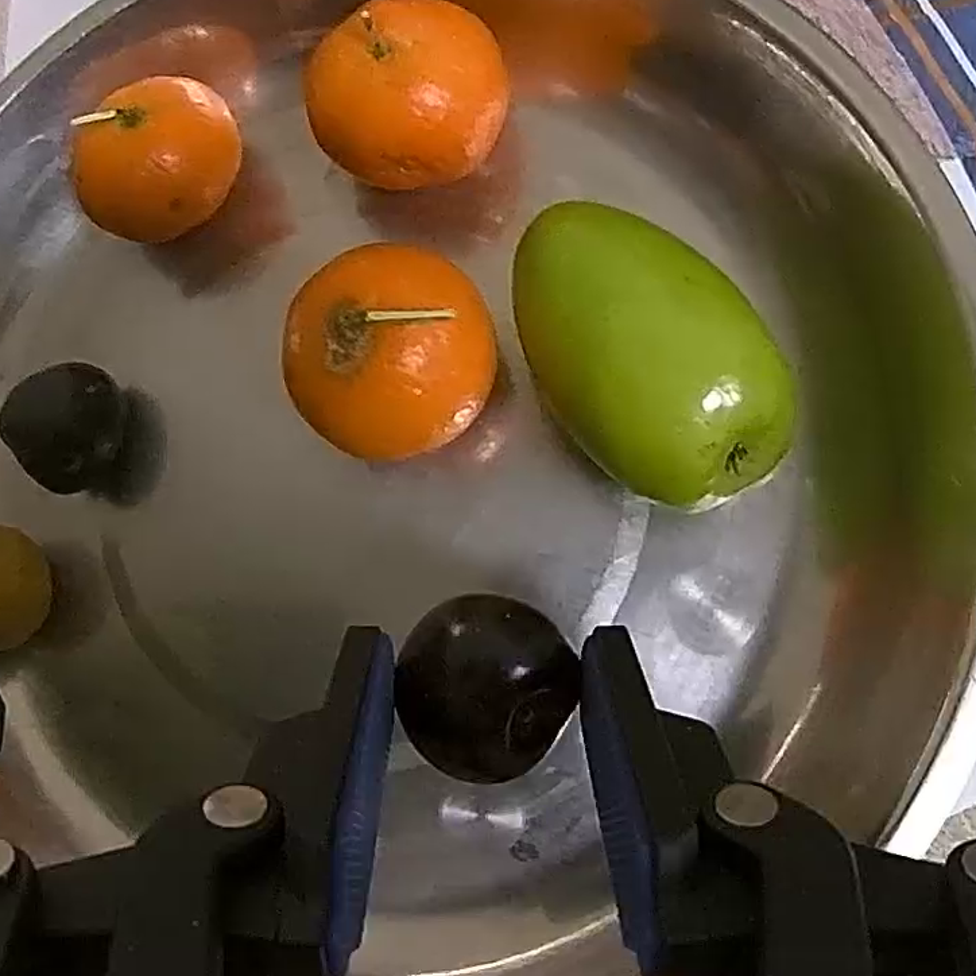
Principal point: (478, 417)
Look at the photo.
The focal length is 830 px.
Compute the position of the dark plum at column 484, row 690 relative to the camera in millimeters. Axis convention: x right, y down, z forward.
[1, 36, 114]

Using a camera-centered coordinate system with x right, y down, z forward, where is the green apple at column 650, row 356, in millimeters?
[25, -12, 119]

